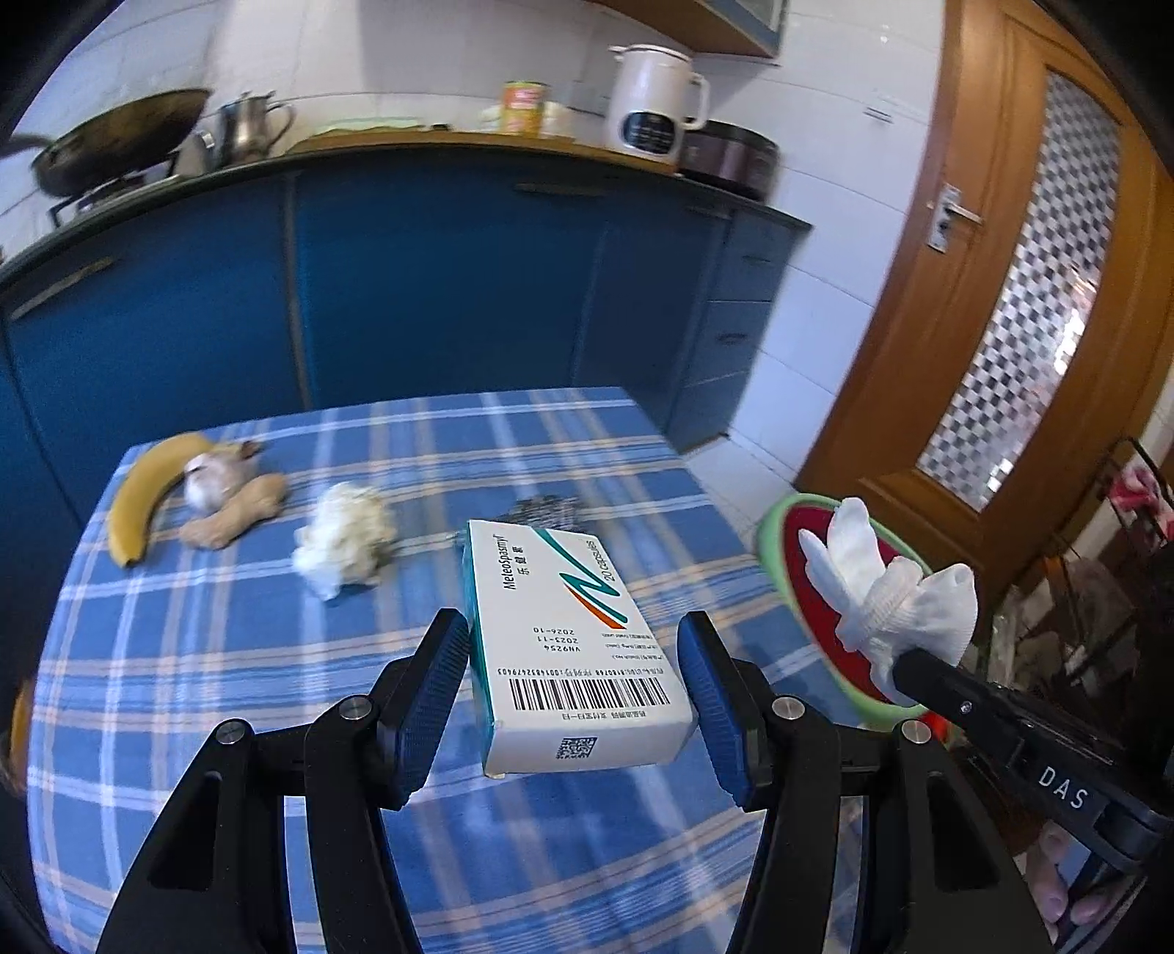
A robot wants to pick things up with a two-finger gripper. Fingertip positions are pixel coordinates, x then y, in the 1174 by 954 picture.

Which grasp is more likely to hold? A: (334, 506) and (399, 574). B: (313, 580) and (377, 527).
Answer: A

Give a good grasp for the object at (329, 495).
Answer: [[289, 548], [406, 555]]

